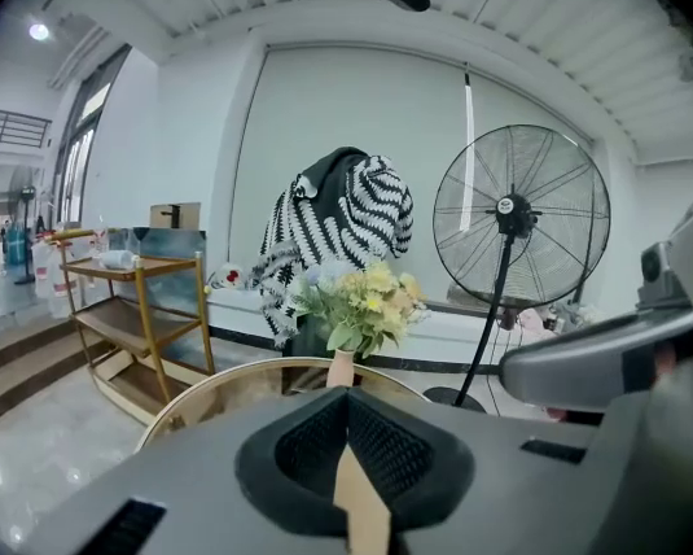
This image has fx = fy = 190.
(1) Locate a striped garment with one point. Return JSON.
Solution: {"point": [338, 217]}
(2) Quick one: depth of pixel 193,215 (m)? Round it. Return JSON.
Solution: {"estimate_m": 1.1}
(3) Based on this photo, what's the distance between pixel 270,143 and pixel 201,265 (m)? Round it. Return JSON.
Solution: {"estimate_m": 1.2}
